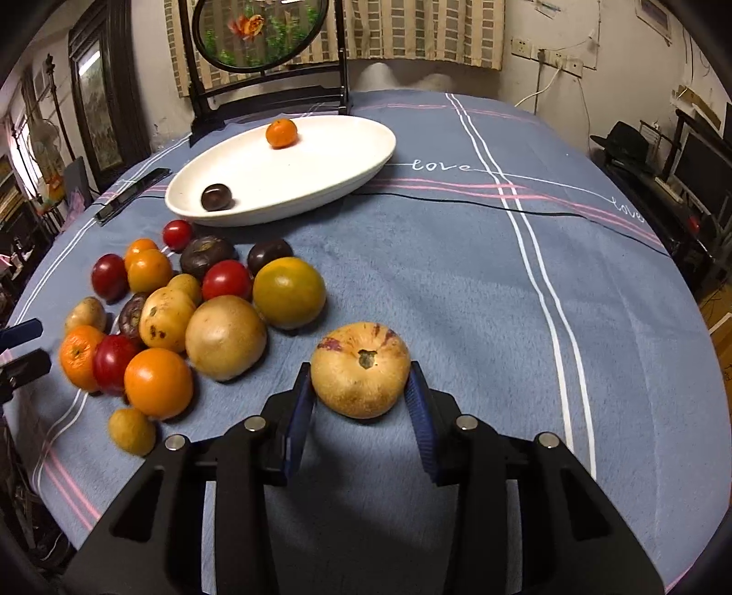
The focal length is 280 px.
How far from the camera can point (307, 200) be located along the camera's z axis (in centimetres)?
19.5

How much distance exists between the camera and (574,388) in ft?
0.363

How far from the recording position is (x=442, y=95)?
0.504 metres

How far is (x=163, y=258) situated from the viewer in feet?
0.554

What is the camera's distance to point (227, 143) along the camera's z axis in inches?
12.40

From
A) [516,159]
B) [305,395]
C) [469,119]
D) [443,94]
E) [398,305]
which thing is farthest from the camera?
[443,94]

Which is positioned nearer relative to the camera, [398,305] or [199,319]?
[199,319]

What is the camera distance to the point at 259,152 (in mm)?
330

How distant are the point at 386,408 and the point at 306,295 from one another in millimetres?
66

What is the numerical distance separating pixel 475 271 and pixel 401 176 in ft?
0.457

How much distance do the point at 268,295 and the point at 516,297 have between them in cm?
14.2

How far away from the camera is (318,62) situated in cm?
74.7

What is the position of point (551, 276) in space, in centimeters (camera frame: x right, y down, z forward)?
(13.0, -1.5, 16.2)

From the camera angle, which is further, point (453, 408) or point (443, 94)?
point (443, 94)

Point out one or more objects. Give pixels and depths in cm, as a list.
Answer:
- pale round fruit (360, 370): 10.1 cm

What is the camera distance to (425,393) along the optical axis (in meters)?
0.090

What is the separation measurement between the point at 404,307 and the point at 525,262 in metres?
0.098

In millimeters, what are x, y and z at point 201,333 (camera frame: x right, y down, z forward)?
(-78, 17, 119)
